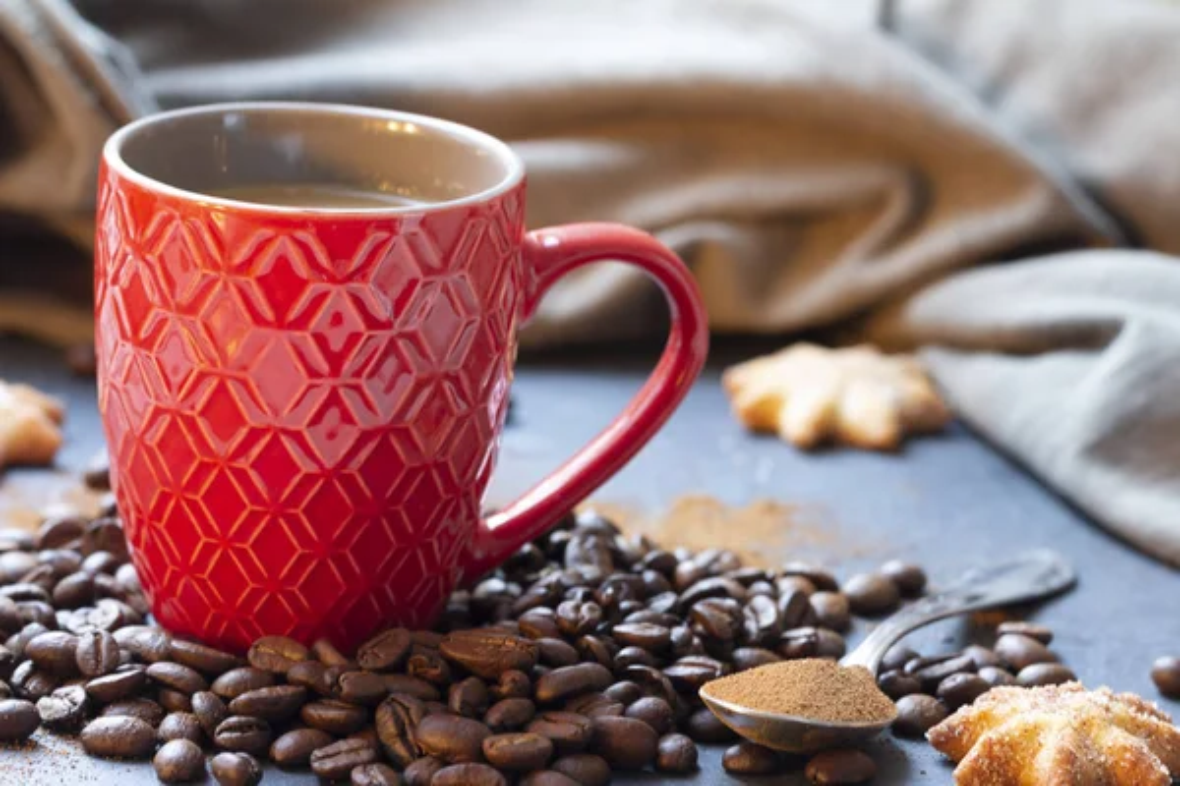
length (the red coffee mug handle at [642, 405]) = 7.5 centimeters.
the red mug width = 10.1 centimeters.
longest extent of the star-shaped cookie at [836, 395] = 5.5 centimeters.
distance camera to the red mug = 45.0 centimeters.
